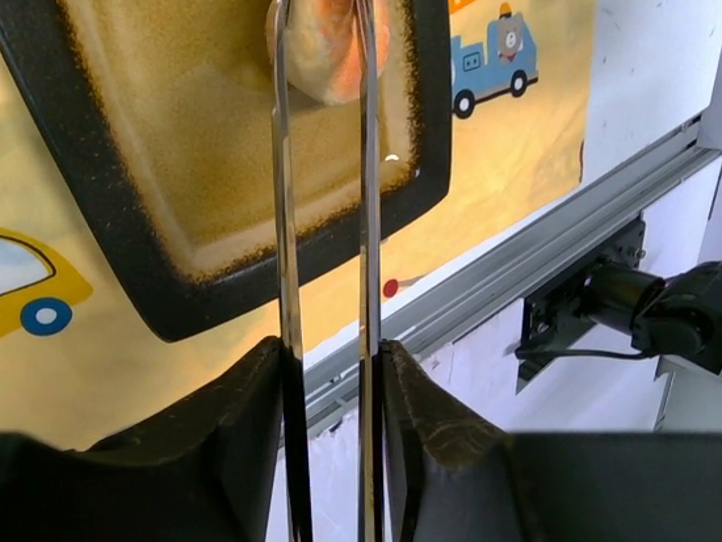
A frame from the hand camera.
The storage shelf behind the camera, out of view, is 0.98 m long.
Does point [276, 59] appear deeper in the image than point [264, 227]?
No.

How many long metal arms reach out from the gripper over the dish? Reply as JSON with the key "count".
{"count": 2}

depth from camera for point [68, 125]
18.0 cm.

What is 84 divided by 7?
84 divided by 7 is 12.

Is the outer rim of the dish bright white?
No, the outer rim of the dish is dark.

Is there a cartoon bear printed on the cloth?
Yes, a cartoon bear is printed on the cloth.

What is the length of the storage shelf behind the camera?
The storage shelf is 0.98 m long.

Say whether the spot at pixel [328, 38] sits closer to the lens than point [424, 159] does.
Yes.

